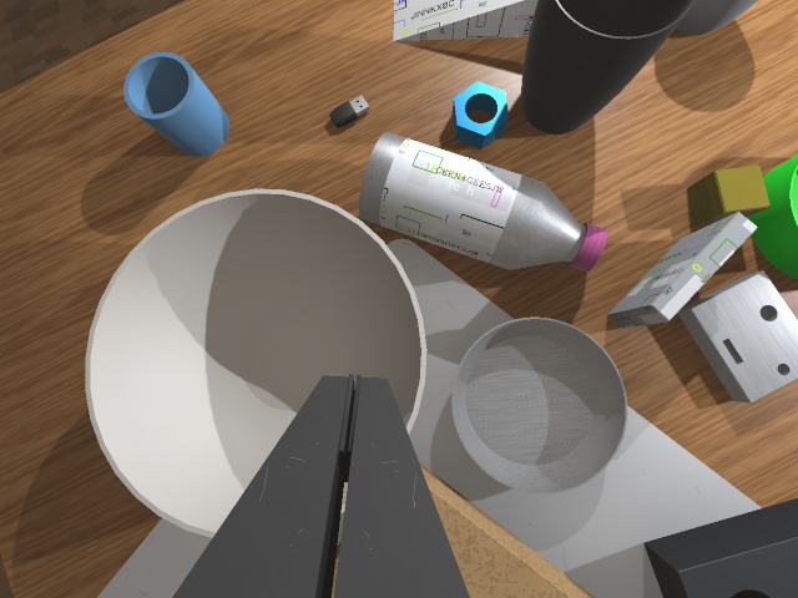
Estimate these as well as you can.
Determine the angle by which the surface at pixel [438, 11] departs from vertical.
71 deg

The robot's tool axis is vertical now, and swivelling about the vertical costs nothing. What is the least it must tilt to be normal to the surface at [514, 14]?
90 deg

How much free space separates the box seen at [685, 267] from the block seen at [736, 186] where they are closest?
14 mm

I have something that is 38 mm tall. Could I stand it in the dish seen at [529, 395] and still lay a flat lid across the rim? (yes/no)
No

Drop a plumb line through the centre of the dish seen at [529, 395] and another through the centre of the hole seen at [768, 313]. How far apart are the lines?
169 mm

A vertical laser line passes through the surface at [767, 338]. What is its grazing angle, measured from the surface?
90 deg

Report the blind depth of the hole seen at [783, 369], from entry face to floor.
6 mm

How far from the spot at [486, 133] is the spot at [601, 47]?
95 mm

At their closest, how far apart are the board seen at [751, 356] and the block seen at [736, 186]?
40 mm

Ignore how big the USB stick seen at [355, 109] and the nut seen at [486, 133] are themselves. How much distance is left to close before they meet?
66 mm

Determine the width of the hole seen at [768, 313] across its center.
11 mm

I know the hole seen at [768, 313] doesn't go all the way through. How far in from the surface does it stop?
8 mm

